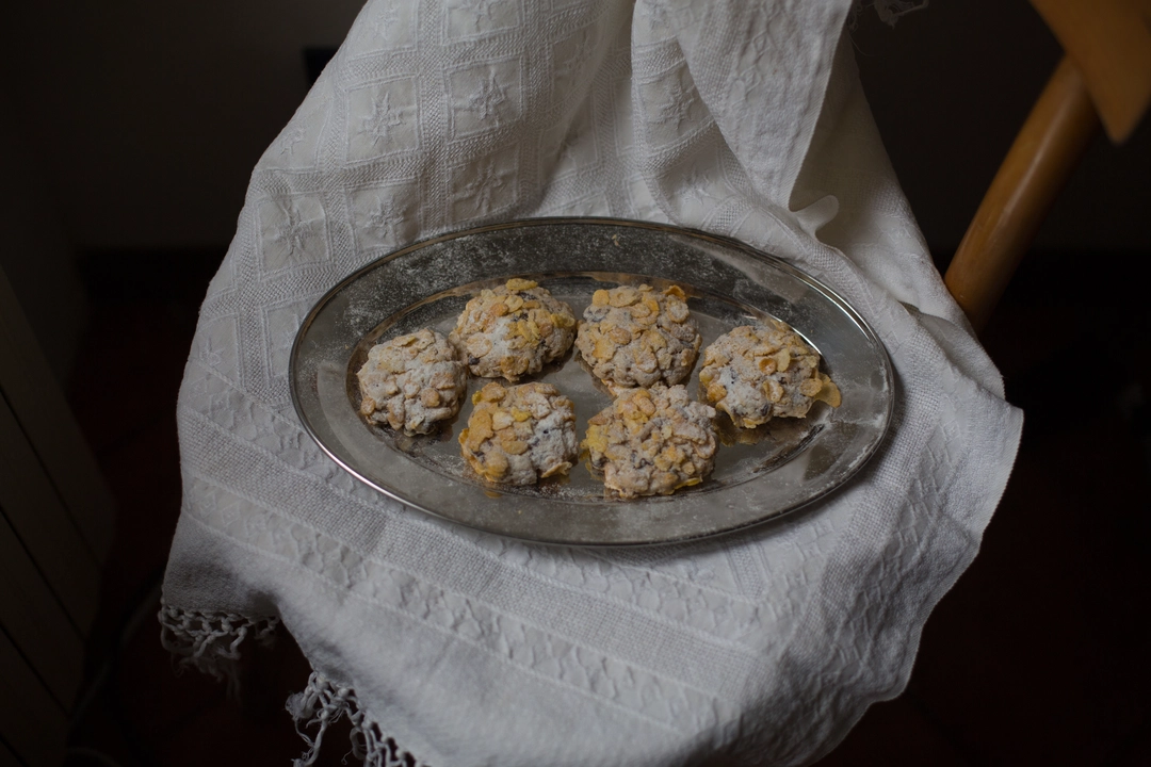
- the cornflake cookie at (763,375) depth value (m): 0.618
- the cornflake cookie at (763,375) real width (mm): 65
